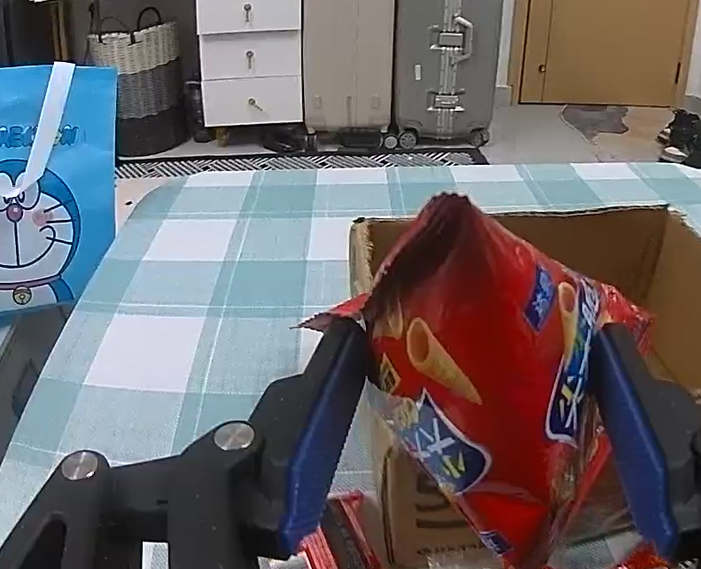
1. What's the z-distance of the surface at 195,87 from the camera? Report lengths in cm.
223.7
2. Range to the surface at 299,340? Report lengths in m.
0.463
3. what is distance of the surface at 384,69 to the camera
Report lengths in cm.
207.4
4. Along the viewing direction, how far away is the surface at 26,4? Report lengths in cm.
184.0
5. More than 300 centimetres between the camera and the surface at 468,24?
No.
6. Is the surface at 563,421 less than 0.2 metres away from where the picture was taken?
Yes.
